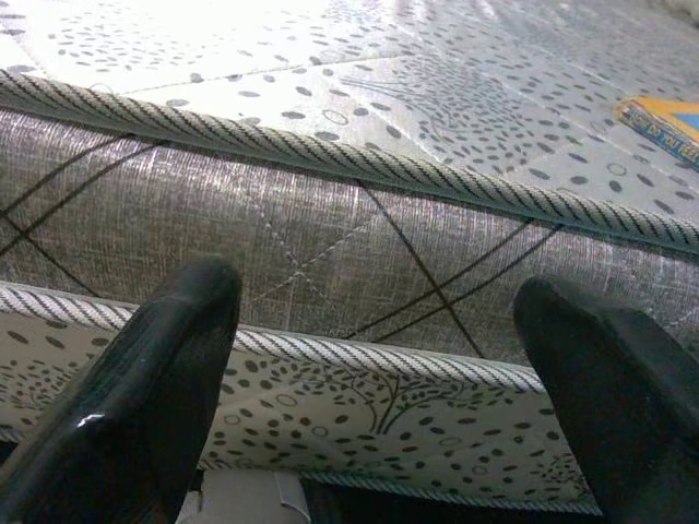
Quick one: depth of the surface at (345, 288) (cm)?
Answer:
16.1cm
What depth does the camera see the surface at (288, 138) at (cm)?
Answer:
15.5cm
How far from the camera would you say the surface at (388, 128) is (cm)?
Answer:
18.3cm
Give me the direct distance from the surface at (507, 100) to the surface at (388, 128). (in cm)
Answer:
9.0cm
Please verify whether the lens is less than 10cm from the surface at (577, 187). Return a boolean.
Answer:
False
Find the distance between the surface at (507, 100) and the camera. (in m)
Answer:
0.234m
